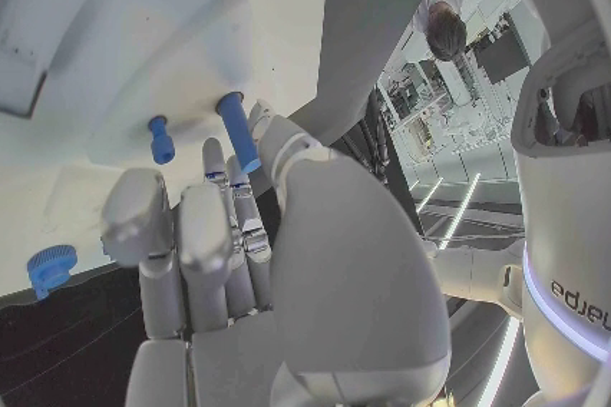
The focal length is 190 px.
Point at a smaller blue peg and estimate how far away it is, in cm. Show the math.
Position in the image: (161, 138)
Edges: (156, 116), (166, 164)
Size in pixels = √((166 − 156)² + (164 − 116)²) = 49 px
Physical size ≈ 2.4 cm
Distance = focal length × physical size ÷ size in pixels = 190 × 2.4 ÷ 49 = 9.3 cm
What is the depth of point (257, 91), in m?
0.144
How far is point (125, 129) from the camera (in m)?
0.084
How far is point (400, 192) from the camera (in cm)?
123.6
